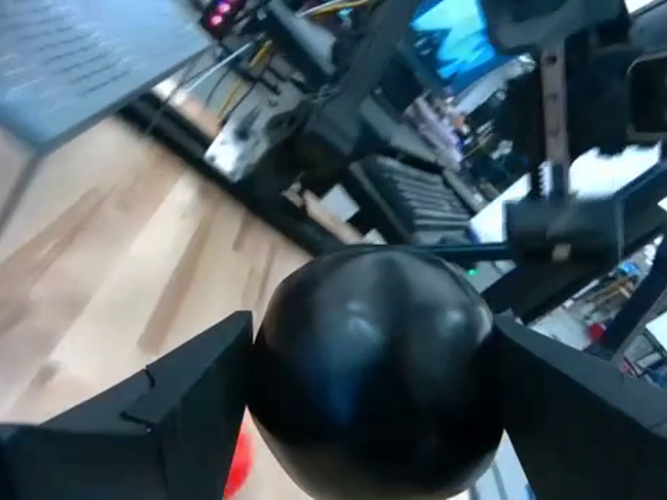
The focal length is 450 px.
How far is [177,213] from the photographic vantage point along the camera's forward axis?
1.531 feet

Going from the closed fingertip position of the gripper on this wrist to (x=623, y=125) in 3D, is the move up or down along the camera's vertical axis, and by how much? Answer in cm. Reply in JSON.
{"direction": "up", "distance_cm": 8.9}

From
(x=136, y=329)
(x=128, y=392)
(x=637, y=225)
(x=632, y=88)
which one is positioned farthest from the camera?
(x=637, y=225)

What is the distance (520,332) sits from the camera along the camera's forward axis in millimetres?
95

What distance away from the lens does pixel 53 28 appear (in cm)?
26.6

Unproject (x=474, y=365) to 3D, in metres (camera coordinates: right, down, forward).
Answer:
(0.027, 0.022, 0.086)

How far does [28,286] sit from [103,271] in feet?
0.193

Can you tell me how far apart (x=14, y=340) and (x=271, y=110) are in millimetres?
385

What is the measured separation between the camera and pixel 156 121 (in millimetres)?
519

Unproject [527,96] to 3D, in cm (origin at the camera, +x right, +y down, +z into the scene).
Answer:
(11.1, -8.8, 25.9)

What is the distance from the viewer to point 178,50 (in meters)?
0.383

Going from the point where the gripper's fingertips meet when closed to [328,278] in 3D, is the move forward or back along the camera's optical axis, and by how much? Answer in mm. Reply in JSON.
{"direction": "back", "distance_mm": 17}

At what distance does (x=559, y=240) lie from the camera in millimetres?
257

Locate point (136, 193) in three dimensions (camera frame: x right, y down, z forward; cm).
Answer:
(-19.4, -5.6, 44.0)

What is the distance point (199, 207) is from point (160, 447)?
18.34 inches

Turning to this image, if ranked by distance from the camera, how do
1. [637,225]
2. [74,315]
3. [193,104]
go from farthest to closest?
1. [193,104]
2. [637,225]
3. [74,315]

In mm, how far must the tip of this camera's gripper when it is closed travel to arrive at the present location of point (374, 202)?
719

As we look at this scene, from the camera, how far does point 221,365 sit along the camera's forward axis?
82 millimetres

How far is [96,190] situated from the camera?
15.87 inches

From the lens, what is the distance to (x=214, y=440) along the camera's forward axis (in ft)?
0.261

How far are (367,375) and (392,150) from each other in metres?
0.815

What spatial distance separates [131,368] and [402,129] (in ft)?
2.673

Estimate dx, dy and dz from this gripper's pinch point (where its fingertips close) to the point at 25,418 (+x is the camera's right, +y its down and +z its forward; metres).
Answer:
(-0.179, 0.074, 0.134)

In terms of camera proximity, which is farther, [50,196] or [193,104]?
[193,104]

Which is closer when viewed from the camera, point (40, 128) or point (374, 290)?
point (374, 290)

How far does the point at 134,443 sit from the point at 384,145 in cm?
81.9

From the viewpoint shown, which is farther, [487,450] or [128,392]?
[487,450]
